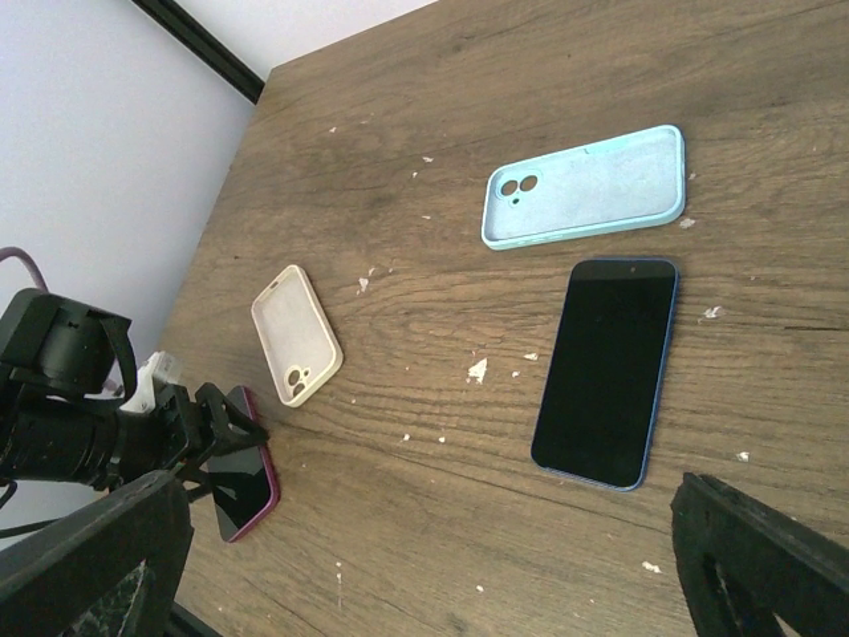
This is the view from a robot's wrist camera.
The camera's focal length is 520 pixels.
After a vertical cut through the gripper's center, which piece, right or left, should I keep to get rid of the blue phone @ (608, 358)?
Answer:
left
Which side of the photo, top or bottom, should a crop start from so that the blue phone @ (608, 358) disappears before the purple phone @ (246, 491)?
Answer:
top
Moving sideways, through which edge could the blue phone @ (608, 358) leave the frame after the shorter trip: right or left?
Answer:
right
If this photo were printed on thin paper and viewed from the front, which side would the purple phone @ (246, 491) be on, right or left?
Answer:
left
